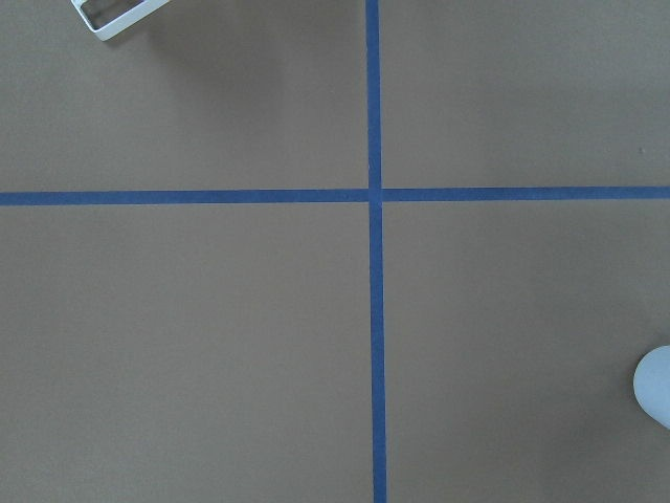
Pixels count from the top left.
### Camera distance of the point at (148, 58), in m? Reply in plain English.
Seen from the camera, the point at (148, 58) lies at a depth of 0.368 m.

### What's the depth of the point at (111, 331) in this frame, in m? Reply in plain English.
The camera is separated from the point at (111, 331) by 0.365 m.

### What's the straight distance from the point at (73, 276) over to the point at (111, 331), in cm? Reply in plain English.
As the crow flies, the point at (73, 276) to the point at (111, 331) is 5.0 cm.

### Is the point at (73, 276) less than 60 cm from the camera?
Yes.

